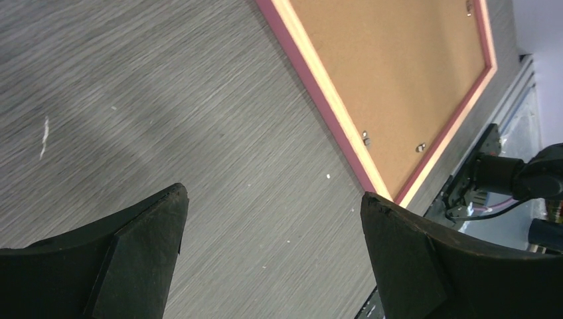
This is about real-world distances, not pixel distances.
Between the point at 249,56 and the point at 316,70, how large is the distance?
62 millimetres

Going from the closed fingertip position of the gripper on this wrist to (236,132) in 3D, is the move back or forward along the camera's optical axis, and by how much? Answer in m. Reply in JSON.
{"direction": "forward", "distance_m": 0.093}

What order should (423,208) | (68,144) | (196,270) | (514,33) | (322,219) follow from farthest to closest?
(514,33) → (423,208) → (322,219) → (196,270) → (68,144)

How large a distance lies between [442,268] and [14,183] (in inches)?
8.66

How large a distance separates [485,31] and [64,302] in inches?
22.66

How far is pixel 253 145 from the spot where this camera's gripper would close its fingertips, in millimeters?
111

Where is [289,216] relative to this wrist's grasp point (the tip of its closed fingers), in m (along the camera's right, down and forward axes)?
(0.011, 0.039, 0.139)

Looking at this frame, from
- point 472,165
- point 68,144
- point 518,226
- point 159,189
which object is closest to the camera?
point 68,144

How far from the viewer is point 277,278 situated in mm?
290

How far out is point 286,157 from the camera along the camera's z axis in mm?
276

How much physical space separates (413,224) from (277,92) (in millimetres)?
190

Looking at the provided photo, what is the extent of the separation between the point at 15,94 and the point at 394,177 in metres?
0.37

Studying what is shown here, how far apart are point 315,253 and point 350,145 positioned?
125 mm

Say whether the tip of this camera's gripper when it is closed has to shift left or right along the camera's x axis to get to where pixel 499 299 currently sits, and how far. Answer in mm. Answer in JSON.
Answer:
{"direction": "right", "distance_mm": 48}

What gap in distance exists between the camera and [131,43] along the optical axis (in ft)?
0.62

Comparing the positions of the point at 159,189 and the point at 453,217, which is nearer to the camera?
the point at 159,189

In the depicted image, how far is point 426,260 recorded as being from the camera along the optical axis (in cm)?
8.4

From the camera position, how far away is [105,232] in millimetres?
85

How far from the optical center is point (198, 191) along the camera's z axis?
0.23 m

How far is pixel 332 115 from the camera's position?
0.28m

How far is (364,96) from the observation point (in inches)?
12.35

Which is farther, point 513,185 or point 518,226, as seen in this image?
point 518,226

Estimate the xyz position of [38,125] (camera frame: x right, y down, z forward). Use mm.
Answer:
(-145, -20, 169)

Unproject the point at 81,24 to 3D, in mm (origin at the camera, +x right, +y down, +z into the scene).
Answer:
(-123, -83, 174)

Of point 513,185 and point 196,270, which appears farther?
point 513,185

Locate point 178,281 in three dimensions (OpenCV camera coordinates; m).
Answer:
(-0.084, 0.099, 0.232)

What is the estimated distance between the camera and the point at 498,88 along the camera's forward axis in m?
0.54
